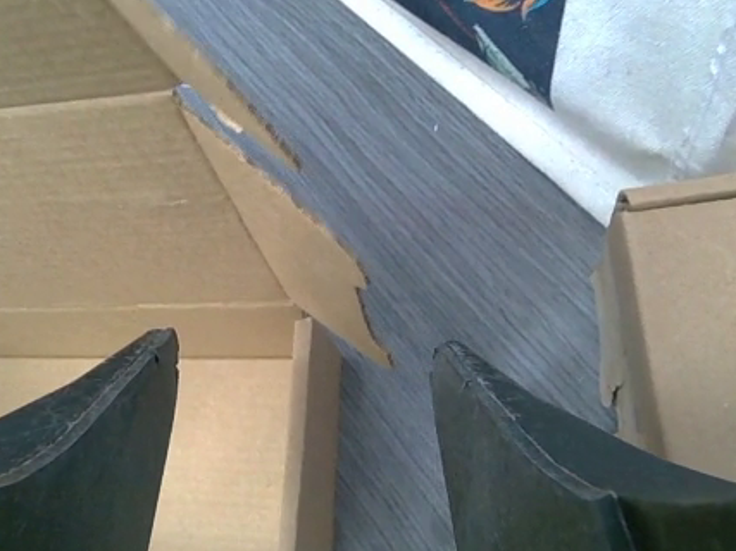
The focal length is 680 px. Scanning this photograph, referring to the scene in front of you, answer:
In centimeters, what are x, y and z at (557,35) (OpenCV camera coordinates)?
(5.5, -7.1, 20.1)

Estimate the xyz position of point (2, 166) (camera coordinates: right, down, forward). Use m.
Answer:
(-0.083, -0.025, 0.146)

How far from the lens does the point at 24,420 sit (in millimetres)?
89

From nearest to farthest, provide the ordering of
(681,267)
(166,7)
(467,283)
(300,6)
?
(681,267)
(467,283)
(300,6)
(166,7)

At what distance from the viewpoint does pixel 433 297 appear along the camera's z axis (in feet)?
0.819

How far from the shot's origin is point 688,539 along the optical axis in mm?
51

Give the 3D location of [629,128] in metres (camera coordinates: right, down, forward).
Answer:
(0.079, -0.045, 0.210)

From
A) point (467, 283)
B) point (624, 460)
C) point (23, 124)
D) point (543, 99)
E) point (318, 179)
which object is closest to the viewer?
point (624, 460)

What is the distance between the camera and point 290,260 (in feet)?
0.559

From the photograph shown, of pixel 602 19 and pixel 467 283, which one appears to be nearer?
pixel 602 19

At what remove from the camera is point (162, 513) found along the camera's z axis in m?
0.239

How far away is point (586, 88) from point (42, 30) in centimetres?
15.9

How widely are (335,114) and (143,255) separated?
13.2 centimetres

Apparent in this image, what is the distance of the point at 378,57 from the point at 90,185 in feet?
0.567

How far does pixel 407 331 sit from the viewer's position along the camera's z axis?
248 mm

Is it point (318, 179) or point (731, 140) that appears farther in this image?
point (318, 179)

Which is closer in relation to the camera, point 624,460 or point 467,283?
point 624,460

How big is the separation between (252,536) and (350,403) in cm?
5.7

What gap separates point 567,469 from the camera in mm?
79

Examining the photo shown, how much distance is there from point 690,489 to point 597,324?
0.172 metres

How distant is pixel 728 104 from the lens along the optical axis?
170 millimetres

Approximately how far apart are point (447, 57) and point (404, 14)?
31 millimetres

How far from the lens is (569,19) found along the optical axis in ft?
0.637
